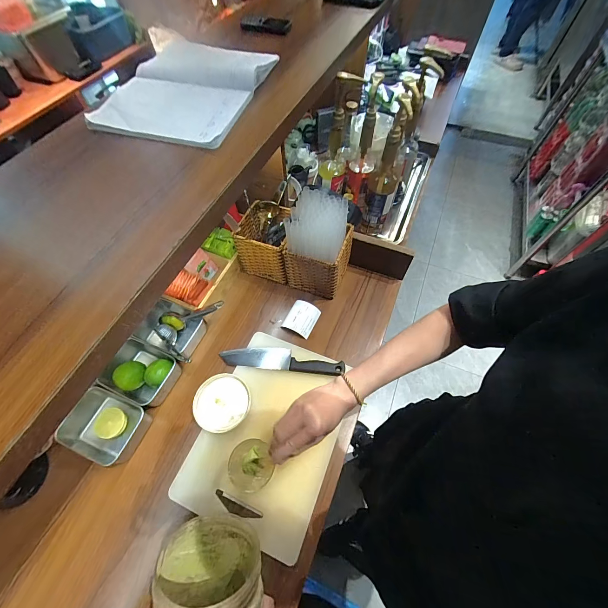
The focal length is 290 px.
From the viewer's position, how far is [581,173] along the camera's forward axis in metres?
1.481

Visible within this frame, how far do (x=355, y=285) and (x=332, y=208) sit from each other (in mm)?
229

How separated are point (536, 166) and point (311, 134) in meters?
1.737

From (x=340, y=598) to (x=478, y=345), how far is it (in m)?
1.163

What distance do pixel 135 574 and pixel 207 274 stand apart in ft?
1.911

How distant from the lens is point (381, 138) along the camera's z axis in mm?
824

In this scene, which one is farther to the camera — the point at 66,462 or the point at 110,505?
the point at 66,462

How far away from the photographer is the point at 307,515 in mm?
501

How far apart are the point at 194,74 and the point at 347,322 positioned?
60.9 centimetres

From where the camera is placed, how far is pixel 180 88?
532 millimetres

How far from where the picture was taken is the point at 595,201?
4.240 feet

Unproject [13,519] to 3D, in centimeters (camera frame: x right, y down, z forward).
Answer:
(-51.3, 38.1, 50.6)

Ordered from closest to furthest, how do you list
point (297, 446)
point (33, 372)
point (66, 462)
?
point (33, 372)
point (297, 446)
point (66, 462)

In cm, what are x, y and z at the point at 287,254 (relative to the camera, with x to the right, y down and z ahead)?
(-3.5, -10.7, 62.5)

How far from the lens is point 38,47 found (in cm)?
126.3

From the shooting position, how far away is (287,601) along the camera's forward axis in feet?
1.425

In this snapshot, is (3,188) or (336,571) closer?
(3,188)

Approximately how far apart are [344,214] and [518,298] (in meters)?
0.344

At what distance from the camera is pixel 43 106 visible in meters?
1.355

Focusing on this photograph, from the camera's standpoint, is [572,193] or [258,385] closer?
[258,385]

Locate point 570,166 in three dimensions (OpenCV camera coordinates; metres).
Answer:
(1.415, -0.731, 1.524)

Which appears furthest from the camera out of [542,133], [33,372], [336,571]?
[542,133]

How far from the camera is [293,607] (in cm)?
43.1
